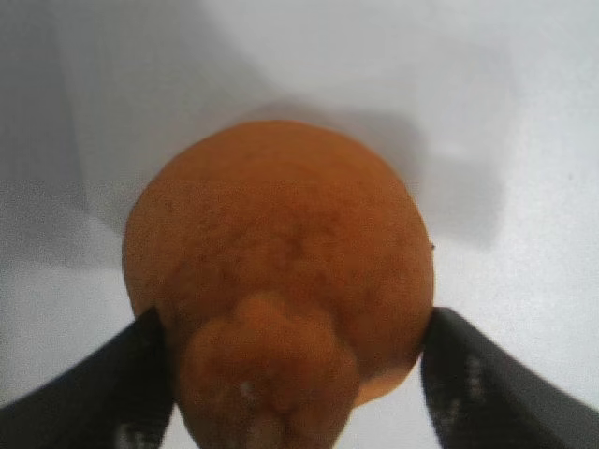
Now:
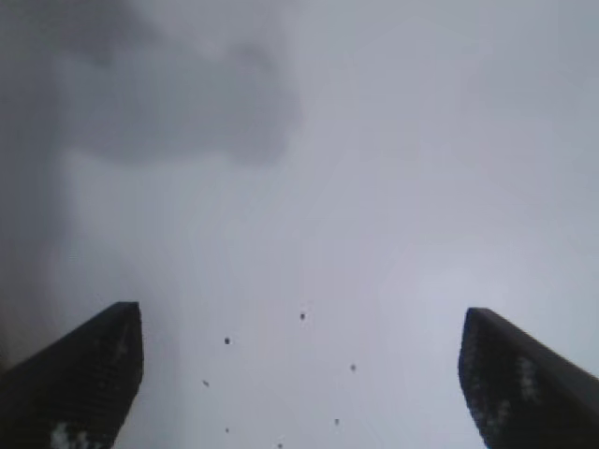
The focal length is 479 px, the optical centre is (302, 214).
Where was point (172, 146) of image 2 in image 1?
out of view
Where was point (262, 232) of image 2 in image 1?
out of view
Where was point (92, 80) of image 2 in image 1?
out of view
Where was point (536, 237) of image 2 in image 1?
out of view
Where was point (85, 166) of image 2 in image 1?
out of view
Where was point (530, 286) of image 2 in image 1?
out of view
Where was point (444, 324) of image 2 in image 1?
out of view
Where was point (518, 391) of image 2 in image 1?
on the gripper
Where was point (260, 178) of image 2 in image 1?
out of view
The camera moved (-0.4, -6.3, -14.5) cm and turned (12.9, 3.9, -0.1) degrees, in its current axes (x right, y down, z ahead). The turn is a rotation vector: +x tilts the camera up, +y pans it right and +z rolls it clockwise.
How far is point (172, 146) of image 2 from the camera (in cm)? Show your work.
In image 1: out of view, so can't triangulate
Depth by eye ~ 28.6 cm
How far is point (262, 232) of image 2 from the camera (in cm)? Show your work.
In image 1: out of view, so can't triangulate
Depth by eye ~ 28.8 cm
